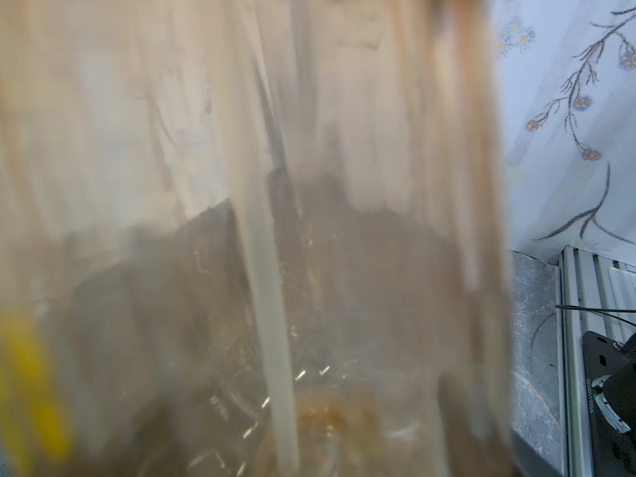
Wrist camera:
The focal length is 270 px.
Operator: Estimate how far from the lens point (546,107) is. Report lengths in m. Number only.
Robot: 0.454
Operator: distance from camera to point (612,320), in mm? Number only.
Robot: 419
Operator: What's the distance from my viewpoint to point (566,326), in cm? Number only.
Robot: 41.4
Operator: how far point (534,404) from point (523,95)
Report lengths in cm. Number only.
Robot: 44.9
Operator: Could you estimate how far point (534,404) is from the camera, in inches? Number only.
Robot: 12.8
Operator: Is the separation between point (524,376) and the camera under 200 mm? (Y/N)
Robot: N.
